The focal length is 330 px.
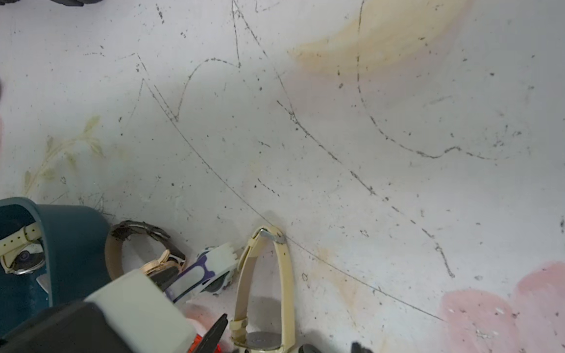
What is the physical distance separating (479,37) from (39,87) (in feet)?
1.415

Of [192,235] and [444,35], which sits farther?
[192,235]

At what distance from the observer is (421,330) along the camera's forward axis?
0.618 ft

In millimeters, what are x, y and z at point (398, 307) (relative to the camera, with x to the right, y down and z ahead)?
(70, 73, 195)

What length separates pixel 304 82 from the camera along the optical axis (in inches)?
8.93

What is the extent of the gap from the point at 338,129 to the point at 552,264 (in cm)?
13.2

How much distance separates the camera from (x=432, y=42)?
18.9cm

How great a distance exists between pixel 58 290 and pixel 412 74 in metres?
0.284

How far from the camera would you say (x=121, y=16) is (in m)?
0.316

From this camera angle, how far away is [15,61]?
1.325 feet

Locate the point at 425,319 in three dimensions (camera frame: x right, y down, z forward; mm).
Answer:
(83, 78, 188)

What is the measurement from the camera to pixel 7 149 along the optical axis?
41.0cm

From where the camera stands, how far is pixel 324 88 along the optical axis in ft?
0.720

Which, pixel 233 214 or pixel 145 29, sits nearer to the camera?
pixel 233 214

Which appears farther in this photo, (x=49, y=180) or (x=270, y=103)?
(x=49, y=180)

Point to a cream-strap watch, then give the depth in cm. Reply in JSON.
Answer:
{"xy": [18, 249], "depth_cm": 32.0}

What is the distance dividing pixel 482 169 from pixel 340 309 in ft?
0.377

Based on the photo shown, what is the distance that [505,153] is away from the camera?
0.561ft
